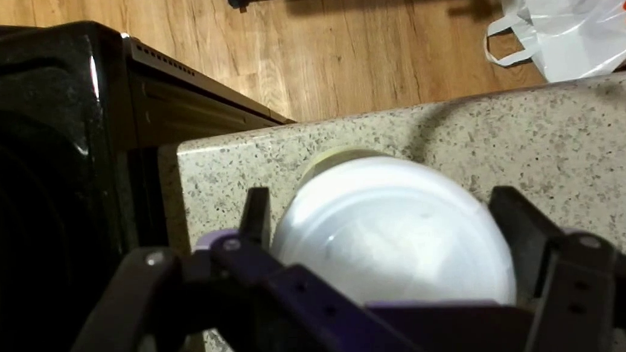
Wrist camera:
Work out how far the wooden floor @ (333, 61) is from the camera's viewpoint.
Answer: 120.2 centimetres
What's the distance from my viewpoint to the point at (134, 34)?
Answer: 125.8 centimetres
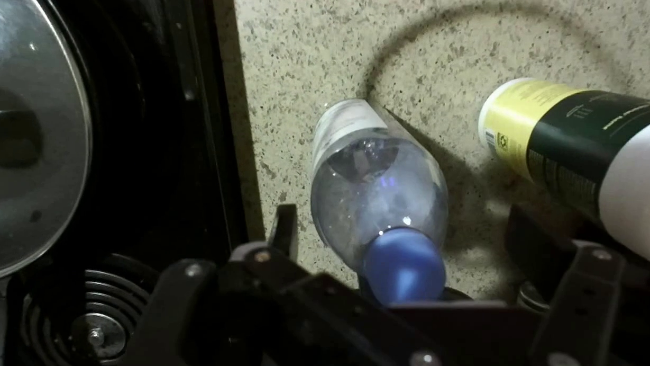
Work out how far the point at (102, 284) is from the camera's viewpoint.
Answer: 36.8 centimetres
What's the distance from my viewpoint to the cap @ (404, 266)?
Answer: 15.9 centimetres
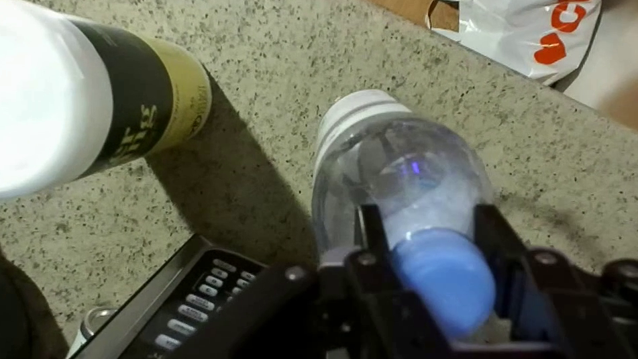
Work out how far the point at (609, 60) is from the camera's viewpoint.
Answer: 94.5 centimetres
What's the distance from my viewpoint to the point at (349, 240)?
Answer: 18.6 centimetres
